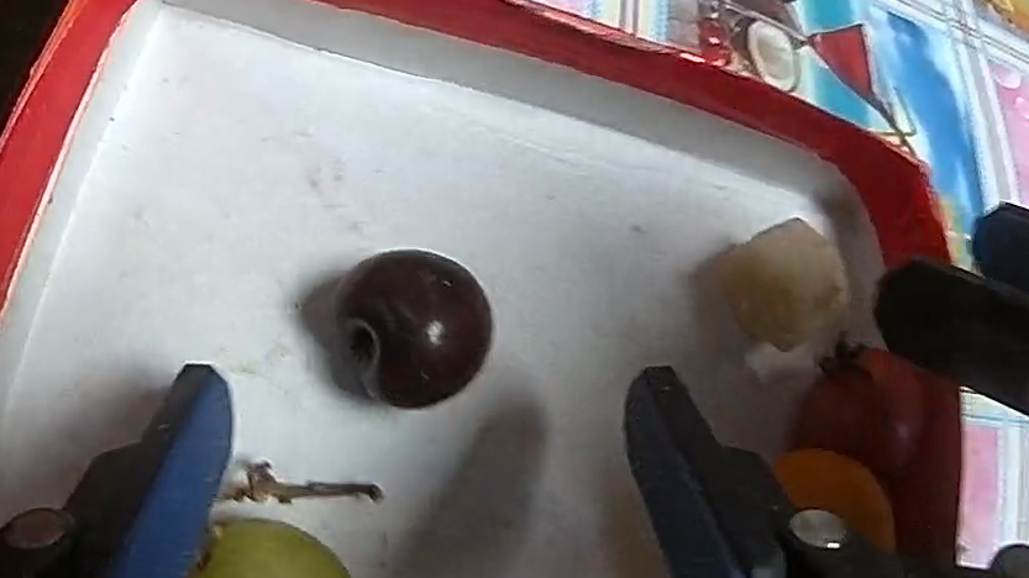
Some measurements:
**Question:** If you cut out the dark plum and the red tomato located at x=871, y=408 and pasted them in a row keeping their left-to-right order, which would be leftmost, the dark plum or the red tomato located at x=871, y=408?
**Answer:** the dark plum

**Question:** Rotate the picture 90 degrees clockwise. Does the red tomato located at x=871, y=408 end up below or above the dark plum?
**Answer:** below

